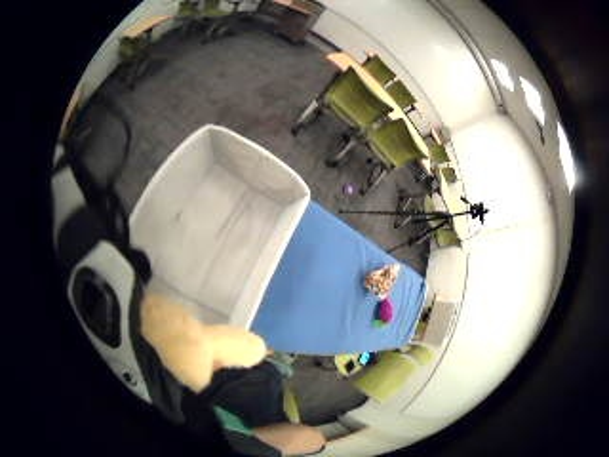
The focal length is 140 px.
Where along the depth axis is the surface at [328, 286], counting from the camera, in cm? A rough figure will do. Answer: 38
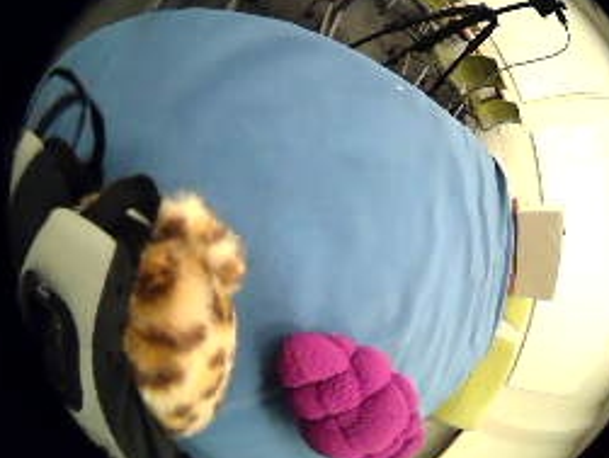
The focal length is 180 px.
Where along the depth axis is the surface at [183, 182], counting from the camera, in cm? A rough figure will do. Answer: 6
